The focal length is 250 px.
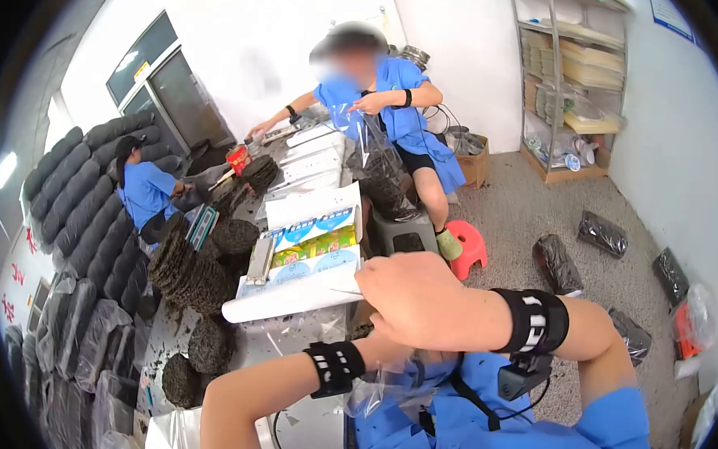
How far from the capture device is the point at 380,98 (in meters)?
0.80

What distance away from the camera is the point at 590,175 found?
134.9cm

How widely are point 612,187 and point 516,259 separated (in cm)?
117.3

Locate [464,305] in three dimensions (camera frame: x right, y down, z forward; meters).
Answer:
(0.080, 0.061, 0.171)

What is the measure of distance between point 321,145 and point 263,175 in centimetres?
36.7

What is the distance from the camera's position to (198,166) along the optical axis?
1.70 meters

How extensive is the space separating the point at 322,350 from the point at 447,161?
1158mm

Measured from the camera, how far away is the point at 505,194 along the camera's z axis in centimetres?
165.8

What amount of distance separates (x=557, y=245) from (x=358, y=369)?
1.29 m

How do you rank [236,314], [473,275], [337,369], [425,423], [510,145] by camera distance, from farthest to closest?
1. [510,145]
2. [473,275]
3. [236,314]
4. [425,423]
5. [337,369]

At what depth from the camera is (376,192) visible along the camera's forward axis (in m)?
1.03

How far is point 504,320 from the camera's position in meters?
0.16

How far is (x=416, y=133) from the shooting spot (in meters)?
1.11

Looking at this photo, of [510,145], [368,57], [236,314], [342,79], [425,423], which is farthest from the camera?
[510,145]

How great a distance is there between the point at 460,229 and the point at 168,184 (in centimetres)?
185.9

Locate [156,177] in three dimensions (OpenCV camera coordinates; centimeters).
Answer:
(-131.8, -33.8, 121.0)

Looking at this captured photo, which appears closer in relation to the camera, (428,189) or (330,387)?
(330,387)

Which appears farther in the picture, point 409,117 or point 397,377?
point 409,117

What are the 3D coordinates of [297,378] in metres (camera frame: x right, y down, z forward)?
(-0.081, 0.190, 0.264)

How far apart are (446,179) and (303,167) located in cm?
74.8

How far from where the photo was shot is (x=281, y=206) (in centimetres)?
104.8

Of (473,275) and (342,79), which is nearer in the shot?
(342,79)

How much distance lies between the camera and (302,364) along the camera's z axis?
0.28 m
